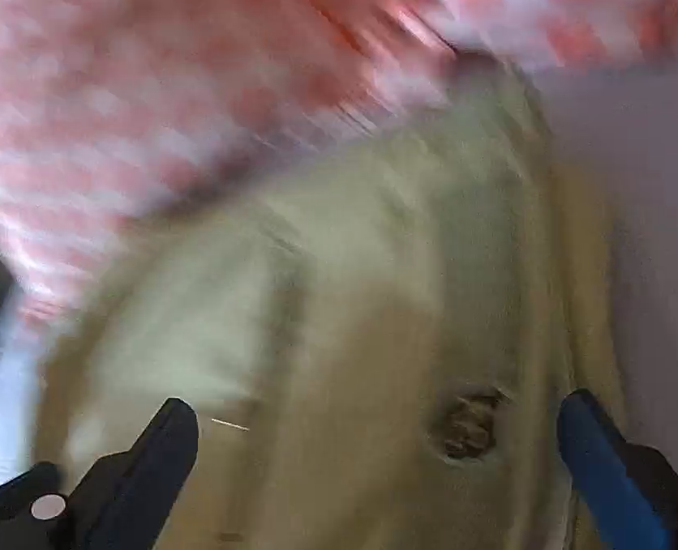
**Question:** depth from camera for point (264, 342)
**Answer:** 7.4 inches

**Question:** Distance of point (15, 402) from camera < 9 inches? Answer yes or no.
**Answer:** no

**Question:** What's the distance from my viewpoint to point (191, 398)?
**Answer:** 8.1 inches

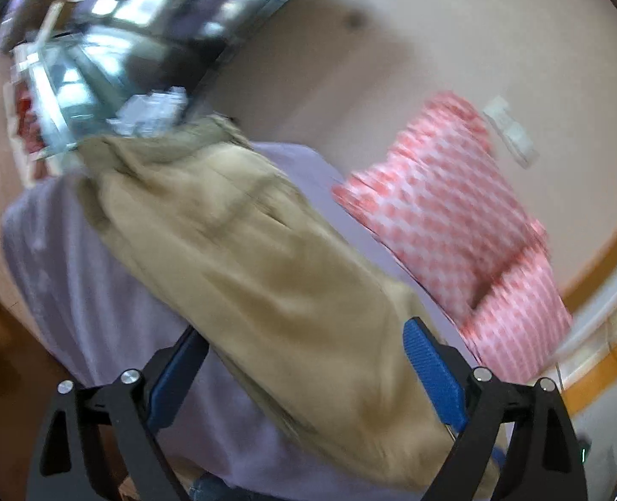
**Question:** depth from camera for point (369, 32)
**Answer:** 20.1 inches

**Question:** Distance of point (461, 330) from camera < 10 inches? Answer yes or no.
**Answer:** no

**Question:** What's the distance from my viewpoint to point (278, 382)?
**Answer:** 4.6 inches

